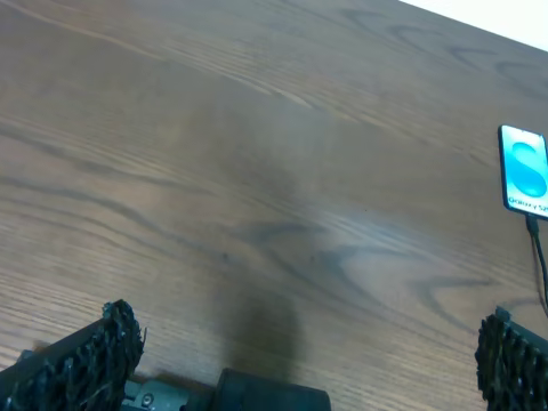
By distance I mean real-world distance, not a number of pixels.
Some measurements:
Operator: Give an estimate of the distance between the spot at x=104, y=262 and the spot at x=387, y=275. Reply in plain English.
Robot: Estimated: 30.6 cm.
Operator: The spot at x=104, y=262 vs the spot at x=25, y=106: is the first one nearer the camera?
Robot: Yes.
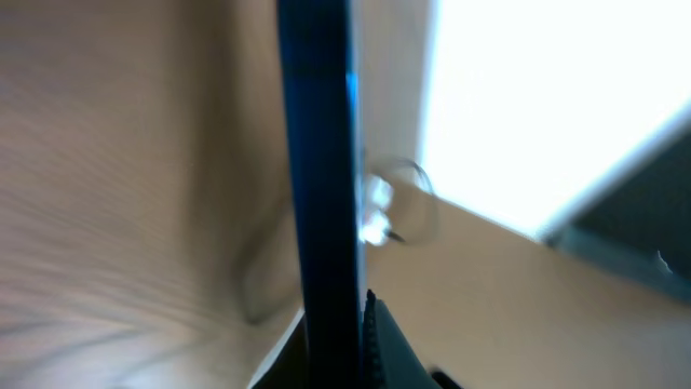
Operator: Give an estimate of the distance between the spot at x=135, y=77 and the spot at x=432, y=285. Reply in plain English.
Robot: Estimated: 88.8 cm.
Operator: The spot at x=441, y=67 vs the spot at x=511, y=176: is the first one nearer the camera?
Robot: Yes.
